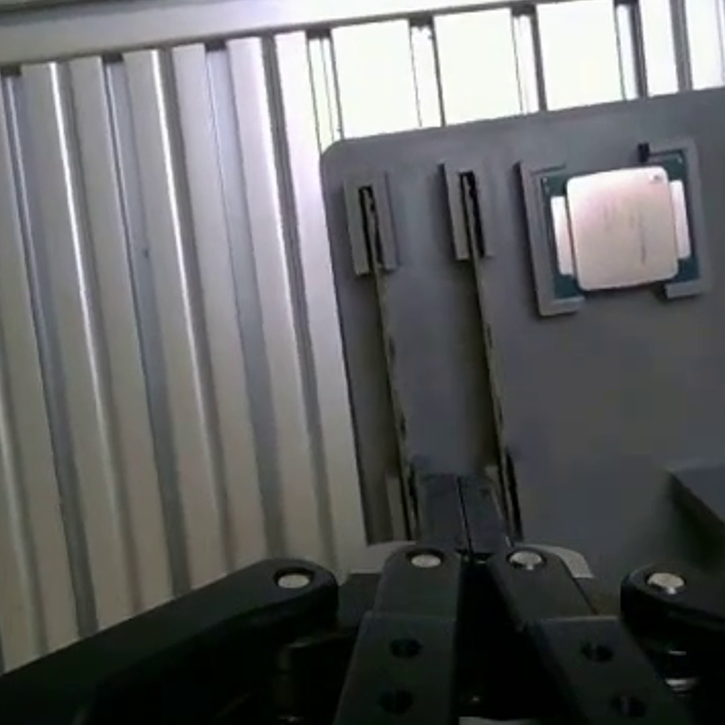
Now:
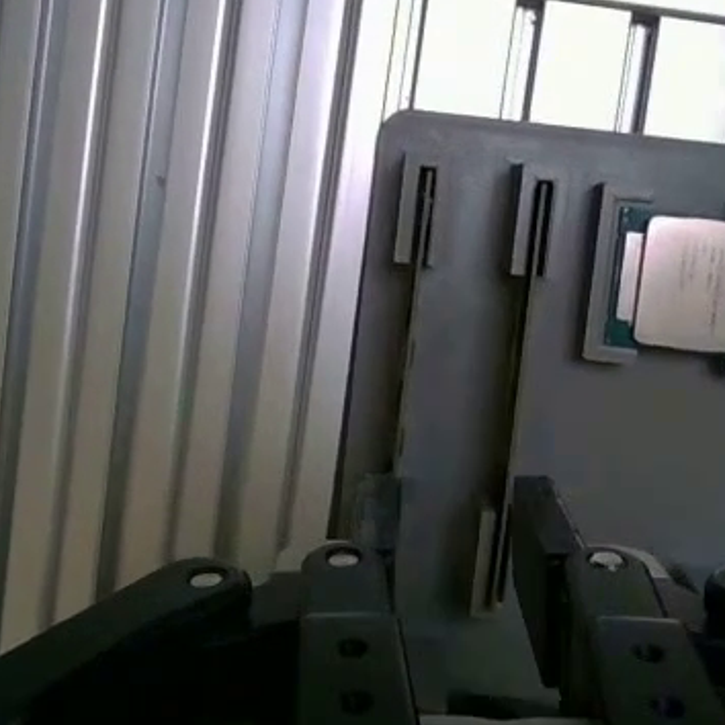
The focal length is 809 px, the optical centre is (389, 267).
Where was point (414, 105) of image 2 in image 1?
[344, 134]
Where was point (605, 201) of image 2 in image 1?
[524, 177]
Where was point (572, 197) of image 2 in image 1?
[495, 180]
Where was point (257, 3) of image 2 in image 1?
[188, 82]
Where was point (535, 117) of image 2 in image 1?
[449, 119]
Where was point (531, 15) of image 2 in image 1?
[426, 31]
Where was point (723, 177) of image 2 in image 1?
[624, 129]
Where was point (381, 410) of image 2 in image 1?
[382, 403]
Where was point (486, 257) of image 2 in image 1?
[436, 249]
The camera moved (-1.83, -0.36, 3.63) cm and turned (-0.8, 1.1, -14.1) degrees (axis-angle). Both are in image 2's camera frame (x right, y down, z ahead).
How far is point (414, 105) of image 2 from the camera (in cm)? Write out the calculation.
Match in image 1: (344, 134)
Lens distortion: small
With the camera's turn undone = (344, 134) rotated by (0.8, -1.1, 14.1) degrees = (364, 113)
Shift in x = 364 − 414 = -50 px
Pixels from centre = 364 − 389 = -25 px
Depth = (focal length × move right − pixels from centre × move ahead) ÷ shift = (809 × (-1.83) − (-25) × 3.63) ÷ (-50) = (-1480.47 − (-90.75)) ÷ (-50) = -1389.72 ÷ (-50) = 27.8 cm
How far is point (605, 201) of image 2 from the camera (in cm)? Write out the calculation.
Match in image 1: (524, 177)
Lens distortion: small
With the camera's turn undone = (524, 177) rotated by (0.8, -1.1, 14.1) degrees = (528, 200)
Shift in x = 528 − 605 = -77 px
Pixels from centre = 528 − 389 = 139 px
Depth = (focal length × move right − pixels from centre × move ahead) ÷ shift = (809 × (-1.83) − 139 × 3.63) ÷ (-77) = (-1480.47 − 504.57) ÷ (-77) = -1985.04 ÷ (-77) = 25.8 cm
